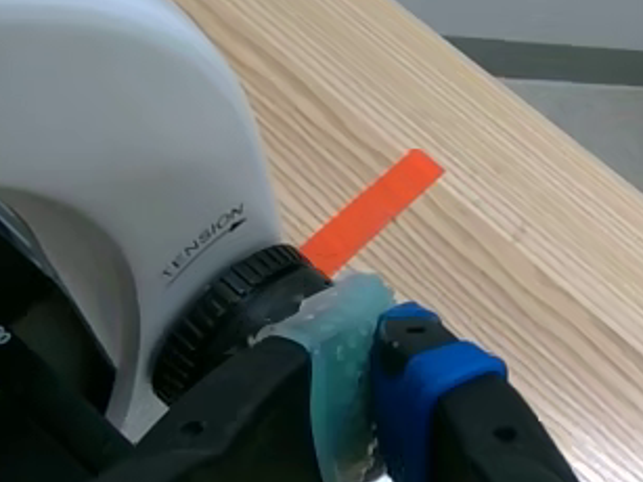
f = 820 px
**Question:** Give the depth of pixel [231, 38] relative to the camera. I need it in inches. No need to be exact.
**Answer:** 18 in

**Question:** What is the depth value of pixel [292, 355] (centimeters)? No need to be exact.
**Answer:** 11 cm

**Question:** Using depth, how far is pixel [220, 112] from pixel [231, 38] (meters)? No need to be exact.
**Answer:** 0.29 m

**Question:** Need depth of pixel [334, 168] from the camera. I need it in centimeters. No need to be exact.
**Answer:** 41 cm

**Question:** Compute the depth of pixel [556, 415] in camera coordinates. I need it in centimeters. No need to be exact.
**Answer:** 36 cm

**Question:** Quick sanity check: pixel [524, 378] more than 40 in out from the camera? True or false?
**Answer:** false

